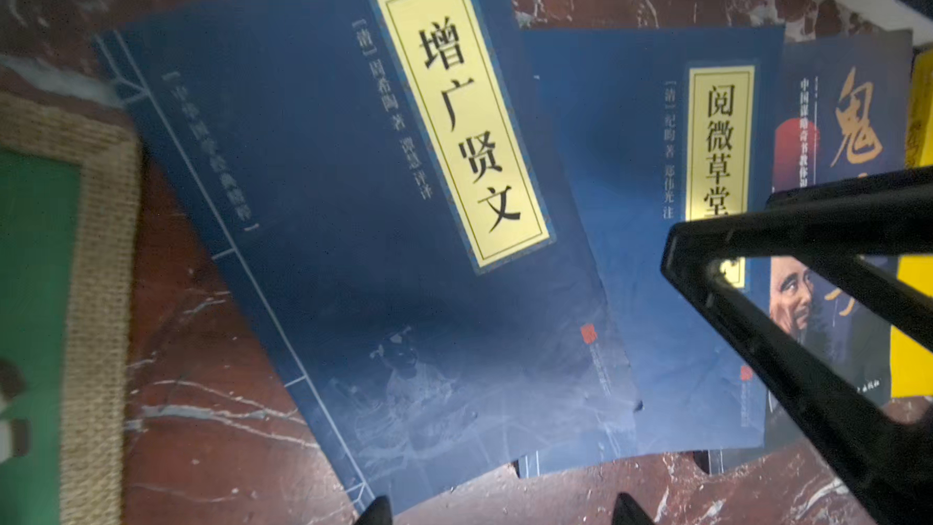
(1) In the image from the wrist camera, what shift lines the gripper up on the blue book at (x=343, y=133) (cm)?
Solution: left: 6 cm, up: 8 cm
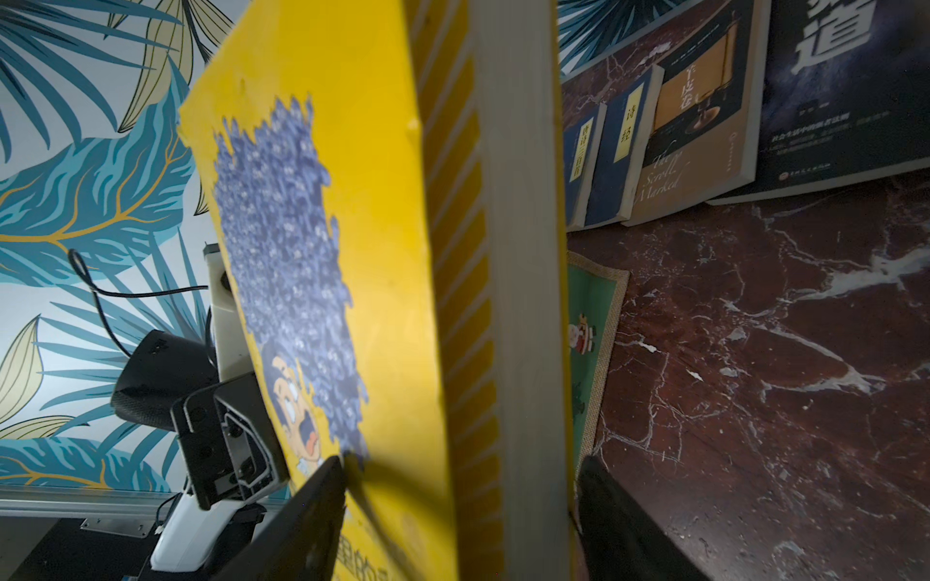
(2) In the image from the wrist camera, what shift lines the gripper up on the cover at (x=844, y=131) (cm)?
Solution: right: 28 cm, up: 8 cm
